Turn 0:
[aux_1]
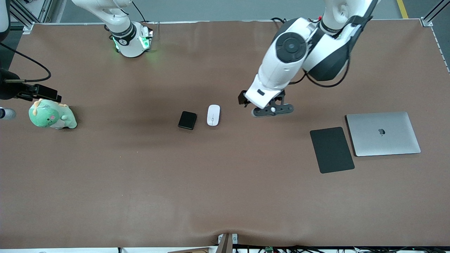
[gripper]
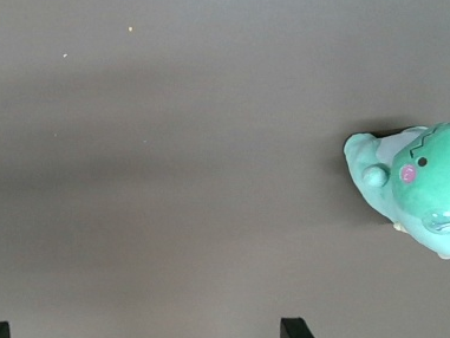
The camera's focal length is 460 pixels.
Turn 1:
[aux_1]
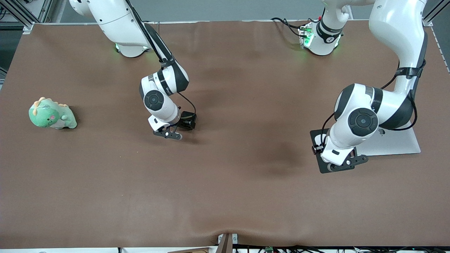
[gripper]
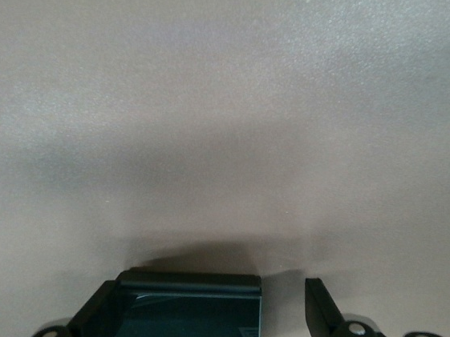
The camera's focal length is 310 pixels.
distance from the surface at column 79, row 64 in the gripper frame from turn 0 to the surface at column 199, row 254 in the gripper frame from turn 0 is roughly 28.9 cm
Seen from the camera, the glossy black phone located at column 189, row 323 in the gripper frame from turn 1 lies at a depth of 14.8 cm.
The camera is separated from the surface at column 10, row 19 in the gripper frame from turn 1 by 14.0 cm.
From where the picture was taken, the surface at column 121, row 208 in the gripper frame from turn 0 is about 58.4 cm away.
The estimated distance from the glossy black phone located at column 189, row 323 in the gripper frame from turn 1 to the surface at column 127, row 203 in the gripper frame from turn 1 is 6.5 cm.
